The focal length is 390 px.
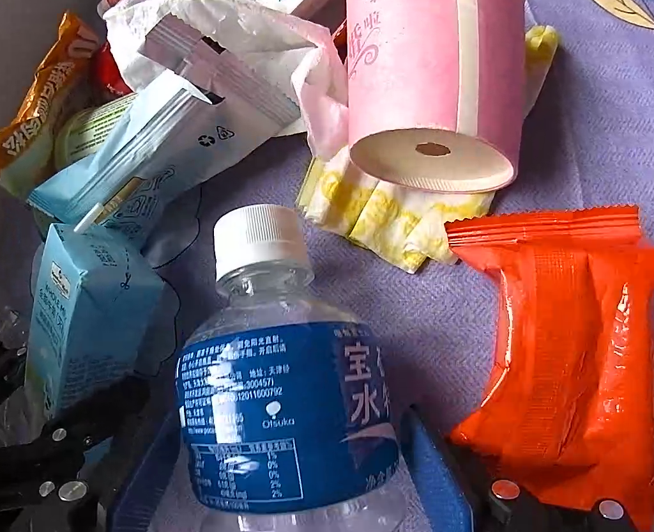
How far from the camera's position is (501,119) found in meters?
0.095

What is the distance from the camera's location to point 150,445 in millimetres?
85

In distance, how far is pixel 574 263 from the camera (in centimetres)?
9.0

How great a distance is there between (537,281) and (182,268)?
15.6cm

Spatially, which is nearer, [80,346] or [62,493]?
[62,493]

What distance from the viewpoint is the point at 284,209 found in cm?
12.3

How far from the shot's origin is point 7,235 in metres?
0.278

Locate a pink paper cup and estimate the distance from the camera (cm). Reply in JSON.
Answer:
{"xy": [432, 61], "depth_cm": 9.3}

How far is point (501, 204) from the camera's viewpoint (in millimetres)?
137

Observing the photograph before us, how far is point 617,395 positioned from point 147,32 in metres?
0.195

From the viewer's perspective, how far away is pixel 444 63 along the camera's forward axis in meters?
0.092

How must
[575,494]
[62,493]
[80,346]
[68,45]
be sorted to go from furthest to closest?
[68,45] > [80,346] > [575,494] > [62,493]

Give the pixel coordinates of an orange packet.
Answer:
(572, 362)

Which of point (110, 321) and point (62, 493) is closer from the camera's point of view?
point (62, 493)

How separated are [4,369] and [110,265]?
10.9 centimetres

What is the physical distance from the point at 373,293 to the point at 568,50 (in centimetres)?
14.9

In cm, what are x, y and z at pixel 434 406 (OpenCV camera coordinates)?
(3.9, 4.9, 13.0)

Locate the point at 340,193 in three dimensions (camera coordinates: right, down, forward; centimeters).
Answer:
(0.5, -2.8, 14.8)

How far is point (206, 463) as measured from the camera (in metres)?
0.087

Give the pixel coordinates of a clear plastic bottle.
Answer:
(297,477)
